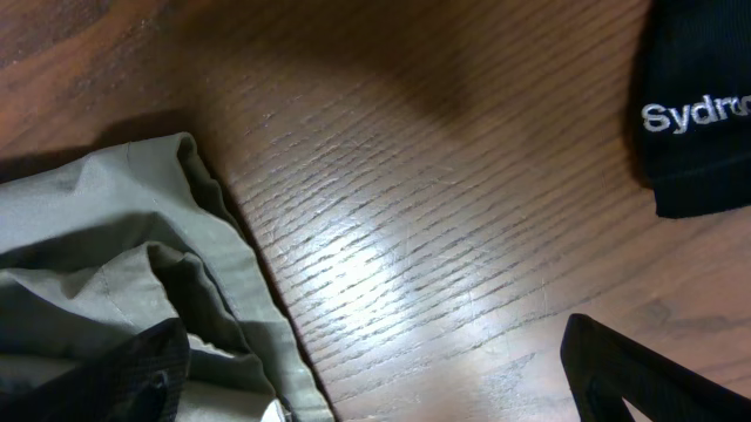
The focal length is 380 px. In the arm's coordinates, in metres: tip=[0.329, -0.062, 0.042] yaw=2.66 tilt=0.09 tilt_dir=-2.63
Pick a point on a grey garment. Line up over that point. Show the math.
Grey garment: at (126, 253)
Spot straight below the gripper: (365, 253)
Error right in the image ≈ -0.089 m
Error up in the image ≈ 0.002 m
Image right, in the arm's axes = (cos(yaw), sin(yaw)) = (cos(2.66), sin(2.66)) = (-0.886, 0.463)
Image up, in the arm's axes = (-sin(yaw), cos(yaw)) = (-0.463, -0.886)
Move = error right × image right + error up × image up = -0.089 × (-0.886, 0.463) + 0.002 × (-0.463, -0.886) = (0.078, -0.043) m
Goal = tip + move = (0.329, -0.062) + (0.078, -0.043) = (0.407, -0.105) m
Distance to move = √(0.078² + (-0.043)²) = 0.089 m
Lined up to begin with (within 0.02 m)? 0.089 ≥ 0.02, so no
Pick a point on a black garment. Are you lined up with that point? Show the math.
Black garment: at (695, 104)
Spot straight below the gripper: (365, 253)
Error right in the image ≈ 0.104 m
Error up in the image ≈ 0.056 m
Image right, in the arm's axes = (cos(yaw), sin(yaw)) = (cos(2.66), sin(2.66)) = (-0.886, 0.463)
Image up, in the arm's axes = (-sin(yaw), cos(yaw)) = (-0.463, -0.886)
Move = error right × image right + error up × image up = 0.104 × (-0.886, 0.463) + 0.056 × (-0.463, -0.886) = (-0.118, -0.001) m
Goal = tip + move = (0.329, -0.062) + (-0.118, -0.001) = (0.211, -0.063) m
Distance to move = √((-0.118)² + (-0.001)²) = 0.118 m
Lined up (within 0.02 m)? 0.118 ≥ 0.02, so no
